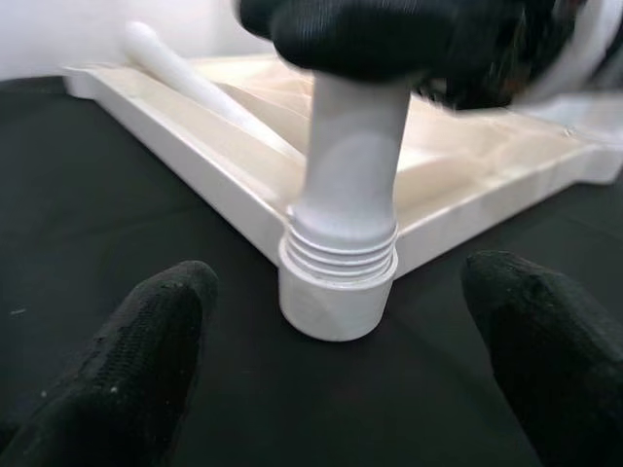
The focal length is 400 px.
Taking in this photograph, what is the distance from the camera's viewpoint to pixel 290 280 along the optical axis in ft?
0.552

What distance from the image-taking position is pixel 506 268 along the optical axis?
84mm

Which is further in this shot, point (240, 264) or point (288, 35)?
point (240, 264)

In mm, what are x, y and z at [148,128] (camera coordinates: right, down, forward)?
(-135, -84, 318)

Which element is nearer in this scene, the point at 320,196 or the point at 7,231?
the point at 320,196

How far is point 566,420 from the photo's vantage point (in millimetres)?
64

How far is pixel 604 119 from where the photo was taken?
34.8 cm

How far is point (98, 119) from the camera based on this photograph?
0.394m

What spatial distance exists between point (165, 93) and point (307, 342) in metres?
0.286

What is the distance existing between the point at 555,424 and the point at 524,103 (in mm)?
129

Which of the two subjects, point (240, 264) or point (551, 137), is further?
point (551, 137)

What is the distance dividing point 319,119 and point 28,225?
21.5 cm

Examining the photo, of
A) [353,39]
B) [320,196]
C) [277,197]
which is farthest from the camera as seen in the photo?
[277,197]

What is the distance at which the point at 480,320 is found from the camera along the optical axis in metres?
0.091

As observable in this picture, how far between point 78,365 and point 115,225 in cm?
21.0

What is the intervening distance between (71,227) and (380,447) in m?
0.220

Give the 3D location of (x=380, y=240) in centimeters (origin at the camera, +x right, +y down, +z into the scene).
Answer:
(2.6, 0.3, 15.5)

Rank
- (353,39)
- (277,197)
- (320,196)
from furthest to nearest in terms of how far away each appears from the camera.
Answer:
(277,197), (320,196), (353,39)

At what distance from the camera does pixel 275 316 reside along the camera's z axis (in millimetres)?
192

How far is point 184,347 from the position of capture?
75mm

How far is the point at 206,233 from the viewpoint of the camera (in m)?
0.245

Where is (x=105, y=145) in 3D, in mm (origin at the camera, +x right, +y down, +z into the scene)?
(-184, -77, 344)
